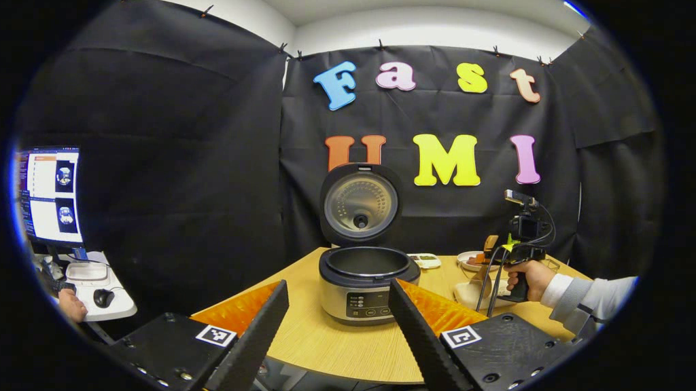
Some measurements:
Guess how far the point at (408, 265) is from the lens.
16.2 inches

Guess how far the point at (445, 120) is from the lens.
38.2 inches

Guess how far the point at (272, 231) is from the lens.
42.7 inches

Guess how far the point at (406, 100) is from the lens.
39.8 inches

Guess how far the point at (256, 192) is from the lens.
39.4 inches

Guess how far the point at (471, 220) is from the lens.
37.0 inches

